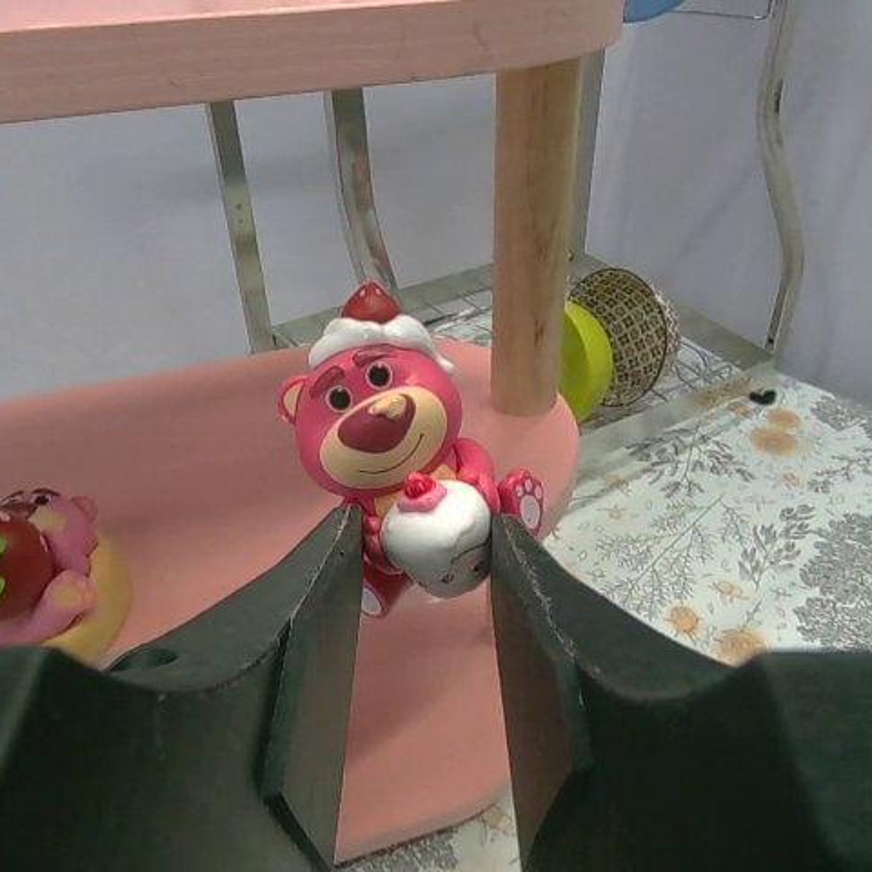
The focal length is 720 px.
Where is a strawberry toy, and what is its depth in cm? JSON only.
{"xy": [22, 573], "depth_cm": 18.9}
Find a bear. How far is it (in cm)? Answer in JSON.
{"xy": [384, 427], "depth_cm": 14.0}
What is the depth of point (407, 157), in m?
0.748
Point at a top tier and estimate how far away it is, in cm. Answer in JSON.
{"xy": [229, 57], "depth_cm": 14.1}
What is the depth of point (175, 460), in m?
0.296
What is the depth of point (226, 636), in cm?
8.0
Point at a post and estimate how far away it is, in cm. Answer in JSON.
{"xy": [535, 218], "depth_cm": 26.4}
